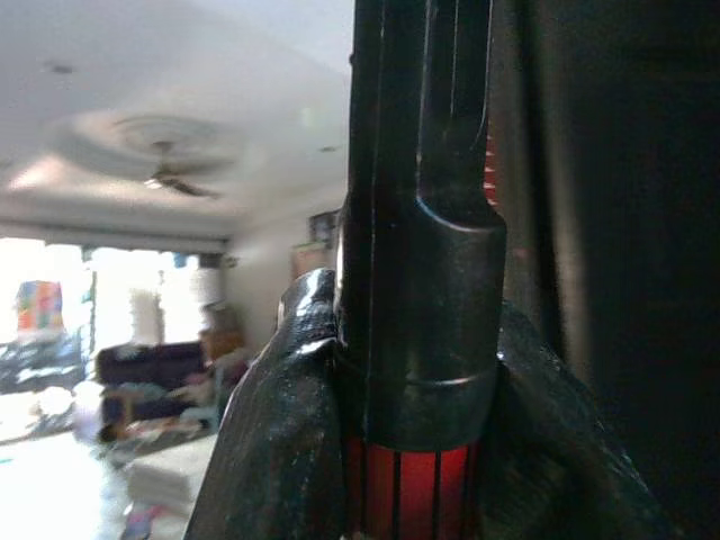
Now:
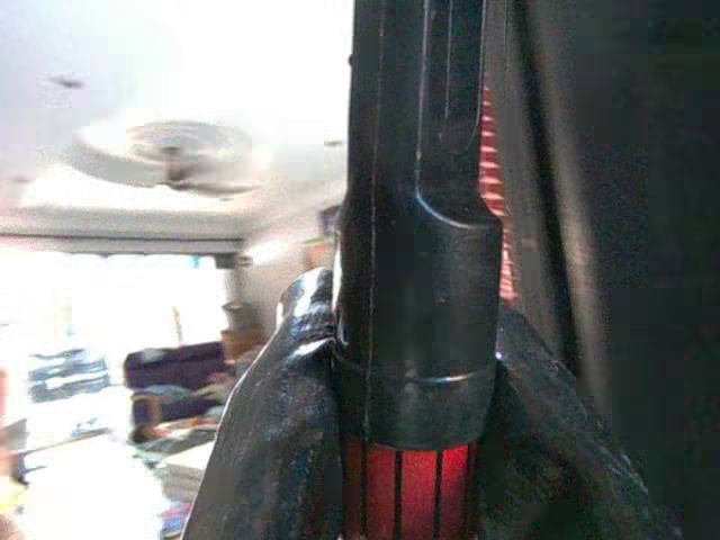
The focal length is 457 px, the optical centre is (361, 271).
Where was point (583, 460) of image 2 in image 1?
on the gripper
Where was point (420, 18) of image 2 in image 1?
on the gripper
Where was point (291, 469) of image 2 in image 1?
on the gripper
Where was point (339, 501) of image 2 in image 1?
on the gripper
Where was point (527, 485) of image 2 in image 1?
on the gripper
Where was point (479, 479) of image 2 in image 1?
on the gripper
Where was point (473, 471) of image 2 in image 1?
on the gripper
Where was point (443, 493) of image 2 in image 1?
on the gripper
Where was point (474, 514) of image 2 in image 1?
on the gripper
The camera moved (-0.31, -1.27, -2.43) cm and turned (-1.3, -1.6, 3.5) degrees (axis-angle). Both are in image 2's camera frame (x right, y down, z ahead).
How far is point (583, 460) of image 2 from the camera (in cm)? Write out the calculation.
Match in image 1: it moves with the camera, so can't triangulate
Depth: about 5.4 cm
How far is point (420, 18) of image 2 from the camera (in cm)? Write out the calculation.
Match in image 1: it moves with the camera, so can't triangulate
Depth: about 5.6 cm
